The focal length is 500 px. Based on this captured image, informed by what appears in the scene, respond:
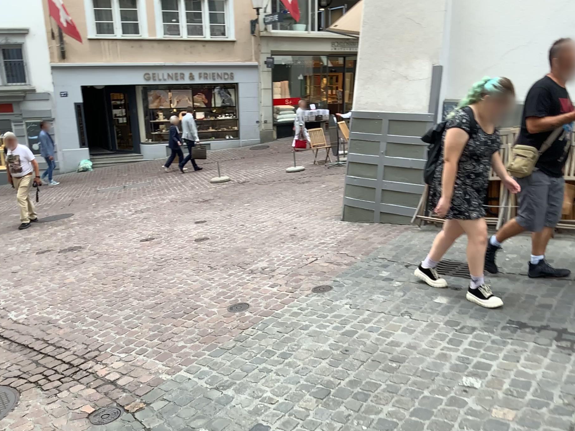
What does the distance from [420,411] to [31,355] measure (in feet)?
9.04

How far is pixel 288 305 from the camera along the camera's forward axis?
3954mm

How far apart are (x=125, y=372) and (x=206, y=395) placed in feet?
2.28

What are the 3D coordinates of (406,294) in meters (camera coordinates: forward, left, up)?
(3.93, -0.93, -0.61)

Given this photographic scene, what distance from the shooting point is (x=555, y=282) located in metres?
3.90

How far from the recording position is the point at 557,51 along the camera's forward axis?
345 cm

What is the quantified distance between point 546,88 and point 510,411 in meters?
2.14

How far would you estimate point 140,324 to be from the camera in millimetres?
3929

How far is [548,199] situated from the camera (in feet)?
11.7

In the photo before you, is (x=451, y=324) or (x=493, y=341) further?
(x=451, y=324)

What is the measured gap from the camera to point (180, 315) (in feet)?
13.2

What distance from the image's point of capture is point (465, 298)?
3732 millimetres

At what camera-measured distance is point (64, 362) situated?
11.2ft

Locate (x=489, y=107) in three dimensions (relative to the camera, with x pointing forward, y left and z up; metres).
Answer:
(3.19, -1.28, 0.68)

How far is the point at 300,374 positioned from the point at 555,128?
235cm

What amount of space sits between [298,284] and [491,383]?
2077 mm

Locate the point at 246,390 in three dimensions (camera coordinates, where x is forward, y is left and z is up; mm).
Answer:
(2785, 229, -974)

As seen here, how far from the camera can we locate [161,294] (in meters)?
4.57

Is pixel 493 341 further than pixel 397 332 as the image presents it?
No

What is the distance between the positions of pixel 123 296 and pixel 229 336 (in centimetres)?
156
